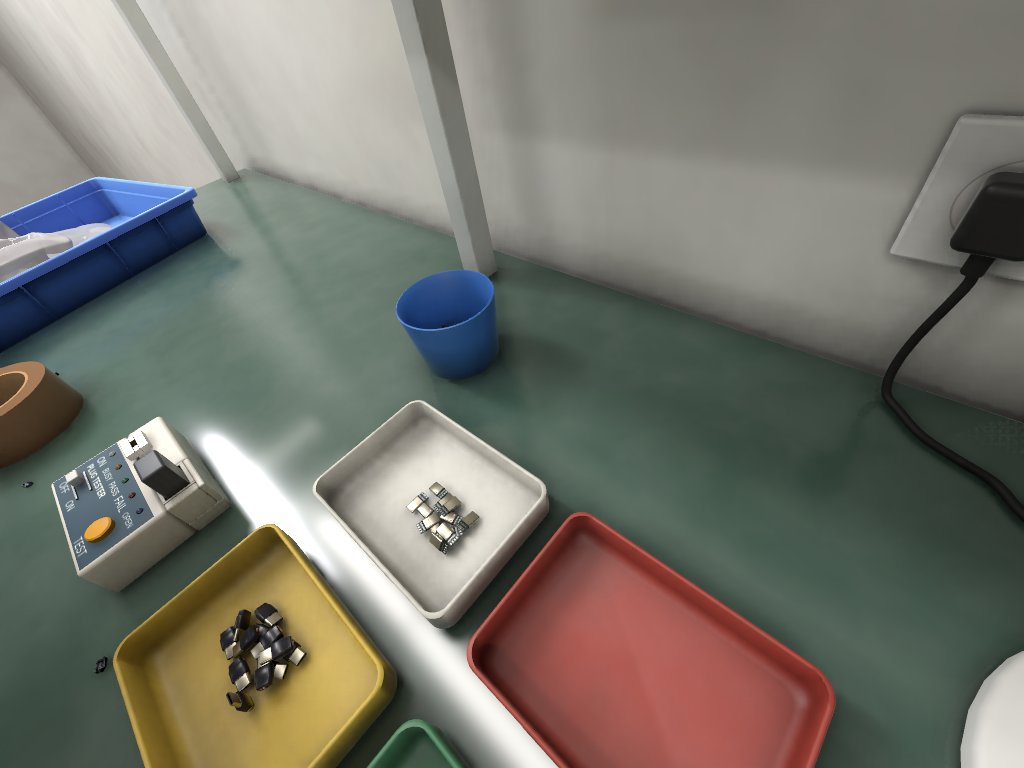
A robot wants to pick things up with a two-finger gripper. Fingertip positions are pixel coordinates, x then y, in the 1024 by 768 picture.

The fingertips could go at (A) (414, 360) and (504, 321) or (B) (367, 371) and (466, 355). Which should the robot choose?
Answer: A

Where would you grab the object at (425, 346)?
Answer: [[413, 361], [507, 329]]

